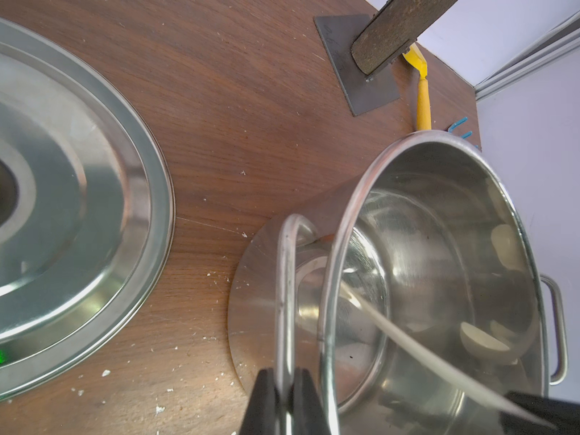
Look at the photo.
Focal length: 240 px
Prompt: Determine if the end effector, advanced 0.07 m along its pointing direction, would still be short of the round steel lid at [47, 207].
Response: yes

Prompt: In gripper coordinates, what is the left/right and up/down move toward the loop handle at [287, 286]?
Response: 0.002 m to the right, then 0.027 m up

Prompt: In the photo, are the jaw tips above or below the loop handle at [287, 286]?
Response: below

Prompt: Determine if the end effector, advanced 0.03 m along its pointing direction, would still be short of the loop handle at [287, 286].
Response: no

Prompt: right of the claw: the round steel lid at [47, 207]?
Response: no

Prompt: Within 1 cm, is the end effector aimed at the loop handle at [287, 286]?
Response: no

